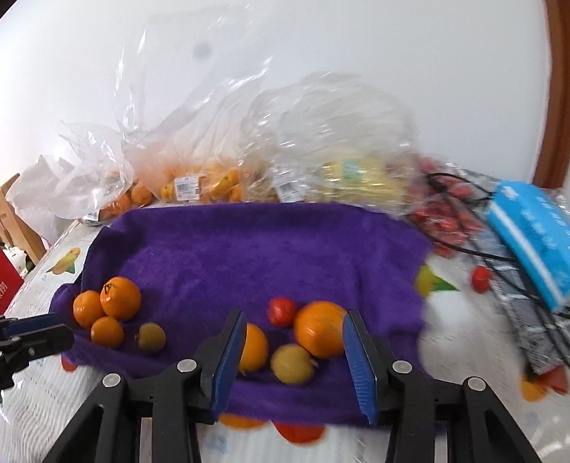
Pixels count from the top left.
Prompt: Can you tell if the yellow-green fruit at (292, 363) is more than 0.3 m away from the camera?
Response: No

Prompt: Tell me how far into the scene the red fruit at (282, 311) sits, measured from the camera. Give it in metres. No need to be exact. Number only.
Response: 0.19

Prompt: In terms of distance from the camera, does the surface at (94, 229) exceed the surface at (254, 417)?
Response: Yes

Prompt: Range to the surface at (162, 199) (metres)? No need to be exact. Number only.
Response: 0.40

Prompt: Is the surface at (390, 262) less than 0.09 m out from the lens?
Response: No

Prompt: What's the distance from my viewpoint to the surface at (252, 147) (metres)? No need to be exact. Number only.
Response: 0.30

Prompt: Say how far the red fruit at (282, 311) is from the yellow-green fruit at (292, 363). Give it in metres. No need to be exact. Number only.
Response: 0.05

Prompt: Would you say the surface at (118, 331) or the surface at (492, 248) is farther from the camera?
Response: surface at (492, 248)

